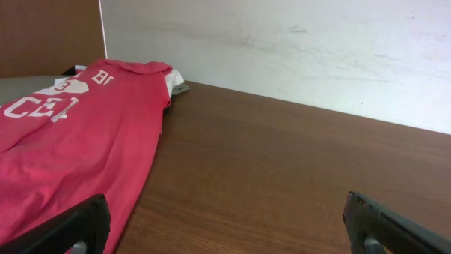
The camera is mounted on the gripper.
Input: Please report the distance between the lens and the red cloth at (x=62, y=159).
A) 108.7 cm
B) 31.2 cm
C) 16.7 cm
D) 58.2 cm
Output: B
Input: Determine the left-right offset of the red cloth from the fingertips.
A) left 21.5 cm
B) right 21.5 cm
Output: A
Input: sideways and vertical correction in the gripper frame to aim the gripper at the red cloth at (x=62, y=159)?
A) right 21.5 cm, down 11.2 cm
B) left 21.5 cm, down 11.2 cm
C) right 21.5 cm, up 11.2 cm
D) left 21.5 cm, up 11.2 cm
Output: B
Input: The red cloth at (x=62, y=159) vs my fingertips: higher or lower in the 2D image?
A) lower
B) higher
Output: B
